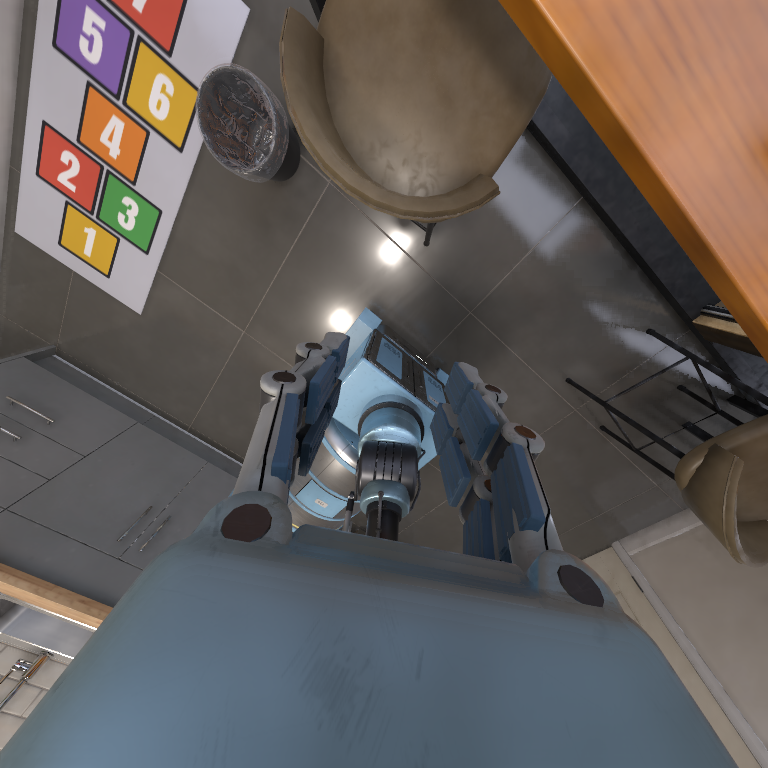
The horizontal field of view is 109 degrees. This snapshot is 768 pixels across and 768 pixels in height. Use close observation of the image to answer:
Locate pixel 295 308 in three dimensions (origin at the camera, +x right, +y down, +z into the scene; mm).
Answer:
(-432, -368, 1333)

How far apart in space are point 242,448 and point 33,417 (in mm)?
909

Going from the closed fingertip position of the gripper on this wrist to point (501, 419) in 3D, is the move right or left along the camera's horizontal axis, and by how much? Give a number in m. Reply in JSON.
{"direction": "right", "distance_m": 0.042}

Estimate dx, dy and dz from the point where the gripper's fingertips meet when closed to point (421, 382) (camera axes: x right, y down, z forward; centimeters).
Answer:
(12.4, -1.4, 79.2)

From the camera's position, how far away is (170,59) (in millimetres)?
963

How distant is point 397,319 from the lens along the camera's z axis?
4.326 ft

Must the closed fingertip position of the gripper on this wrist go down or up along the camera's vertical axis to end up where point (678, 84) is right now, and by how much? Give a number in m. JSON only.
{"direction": "up", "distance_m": 0.334}

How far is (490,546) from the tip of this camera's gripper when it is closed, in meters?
0.08

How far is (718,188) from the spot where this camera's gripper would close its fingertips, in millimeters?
509

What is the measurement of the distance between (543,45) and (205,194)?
131.5 centimetres

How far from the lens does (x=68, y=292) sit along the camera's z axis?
1.39m

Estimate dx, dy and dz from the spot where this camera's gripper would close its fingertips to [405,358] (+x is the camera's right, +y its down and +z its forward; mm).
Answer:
(78, -106, 900)

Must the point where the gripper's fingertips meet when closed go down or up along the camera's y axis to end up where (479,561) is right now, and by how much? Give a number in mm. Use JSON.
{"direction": "down", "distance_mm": 27}

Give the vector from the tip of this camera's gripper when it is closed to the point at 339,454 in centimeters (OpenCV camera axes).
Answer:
(-14.2, 20.8, 69.3)

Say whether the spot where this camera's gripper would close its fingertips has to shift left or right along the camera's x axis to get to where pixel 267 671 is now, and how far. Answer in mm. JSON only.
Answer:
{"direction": "left", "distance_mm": 18}

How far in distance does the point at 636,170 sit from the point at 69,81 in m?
1.83

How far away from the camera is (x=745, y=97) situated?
0.30 meters

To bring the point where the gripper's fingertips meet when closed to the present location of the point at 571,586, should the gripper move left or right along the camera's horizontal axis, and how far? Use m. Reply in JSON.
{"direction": "right", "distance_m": 0.030}

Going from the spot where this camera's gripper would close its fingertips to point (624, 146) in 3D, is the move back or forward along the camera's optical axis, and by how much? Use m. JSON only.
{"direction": "forward", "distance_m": 0.187}

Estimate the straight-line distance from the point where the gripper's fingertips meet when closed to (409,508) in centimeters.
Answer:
51.5
